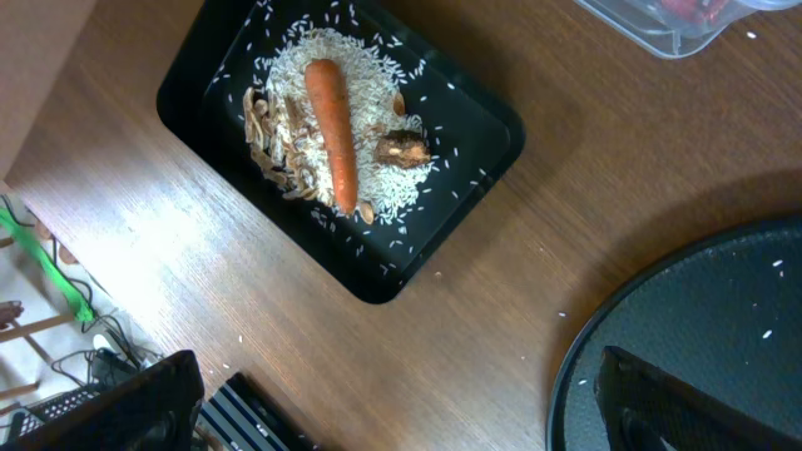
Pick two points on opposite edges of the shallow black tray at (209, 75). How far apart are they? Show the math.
Real size ≈ 19.4 cm
Edge pixels: (253, 202), (407, 29)
Apparent size = √((407 - 253)² + (202 - 29)²) = 232 px
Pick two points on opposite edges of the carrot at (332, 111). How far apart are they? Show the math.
Real size ≈ 11.6 cm
Edge pixels: (320, 60), (355, 203)
Apparent size = √((355 - 320)² + (203 - 60)²) = 147 px
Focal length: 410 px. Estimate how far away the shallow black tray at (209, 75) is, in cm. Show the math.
Depth = focal length · real size / apparent size = 410 · 19.4 / 232 = 34.3 cm
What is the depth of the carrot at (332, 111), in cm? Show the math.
Depth = focal length · real size / apparent size = 410 · 11.6 / 147 = 32.4 cm
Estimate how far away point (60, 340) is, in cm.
172.6
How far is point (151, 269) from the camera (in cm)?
43.2
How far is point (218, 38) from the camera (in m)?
0.354
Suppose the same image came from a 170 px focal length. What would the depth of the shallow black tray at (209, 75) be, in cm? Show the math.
Depth = focal length · real size / apparent size = 170 · 19.4 / 232 = 14.2 cm
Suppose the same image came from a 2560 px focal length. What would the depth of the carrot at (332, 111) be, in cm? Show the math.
Depth = focal length · real size / apparent size = 2560 · 11.6 / 147 = 202.0 cm
